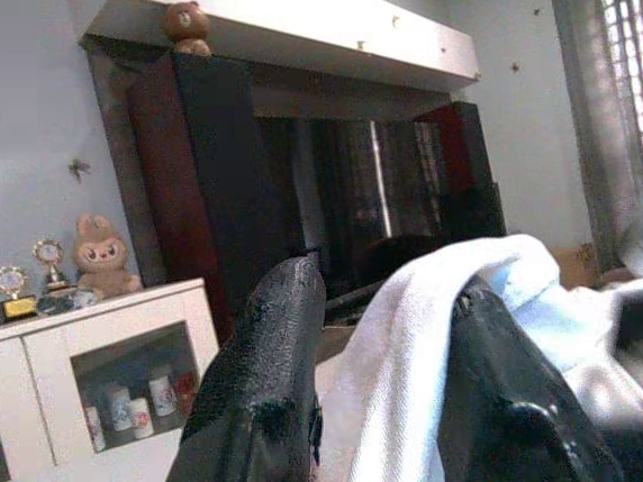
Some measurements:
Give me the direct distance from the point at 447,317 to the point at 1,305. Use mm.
1264 millimetres.
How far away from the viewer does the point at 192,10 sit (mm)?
1276 millimetres.
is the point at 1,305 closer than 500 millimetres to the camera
No.
